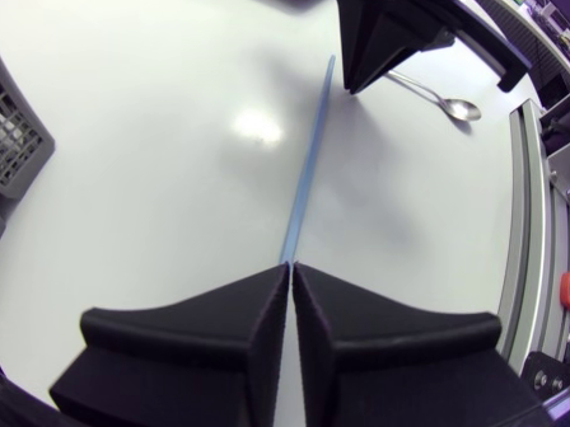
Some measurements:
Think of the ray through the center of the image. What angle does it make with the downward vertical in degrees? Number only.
21
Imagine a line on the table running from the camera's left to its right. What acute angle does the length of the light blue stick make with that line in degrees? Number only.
76
